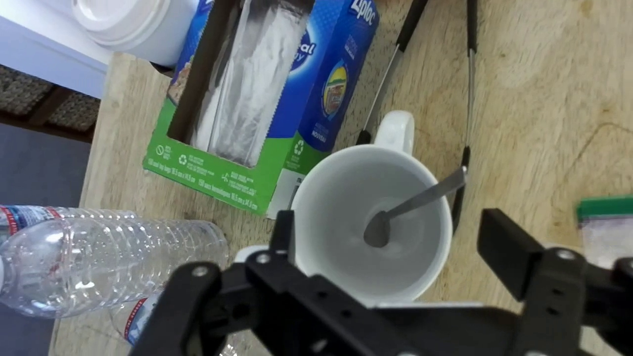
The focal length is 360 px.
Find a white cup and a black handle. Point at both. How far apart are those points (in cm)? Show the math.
White cup: at (370, 176), depth: about 22.5 cm
Black handle: at (409, 27), depth: about 31.8 cm
Offset across the image: about 14.0 cm
Depth offset = 31.8 - 22.5 = 9.3 cm
Total distance = sqrt(offset across the image^2 + depth offset^2) = sqrt(14.0^2 + 9.3^2) = 16.8 cm
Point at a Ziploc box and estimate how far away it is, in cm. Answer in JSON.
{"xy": [258, 188], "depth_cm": 27.2}
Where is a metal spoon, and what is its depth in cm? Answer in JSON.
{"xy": [379, 226], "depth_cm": 26.1}
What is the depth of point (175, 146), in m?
0.299
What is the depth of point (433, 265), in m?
0.200
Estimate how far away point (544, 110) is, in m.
0.280
